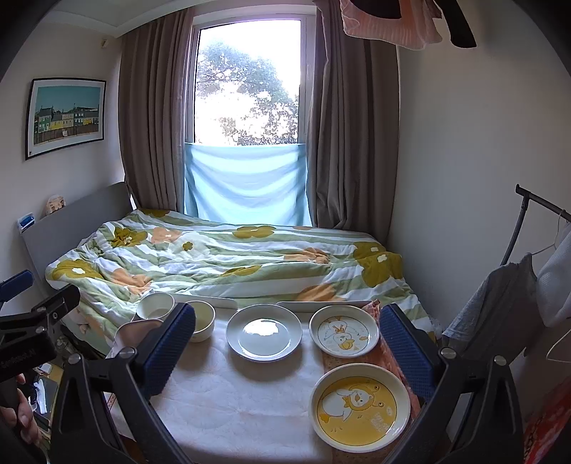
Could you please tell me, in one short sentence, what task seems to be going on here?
A gripper seems to be about to pick up or arrange the dishes on the covered table.
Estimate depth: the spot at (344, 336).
50.0cm
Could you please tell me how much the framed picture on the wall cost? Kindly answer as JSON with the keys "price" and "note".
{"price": null, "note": "The price can't be told from the photo."}
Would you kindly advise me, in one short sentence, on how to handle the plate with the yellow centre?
Grasp it gently by the rim and keep it level, in case it is breakable.
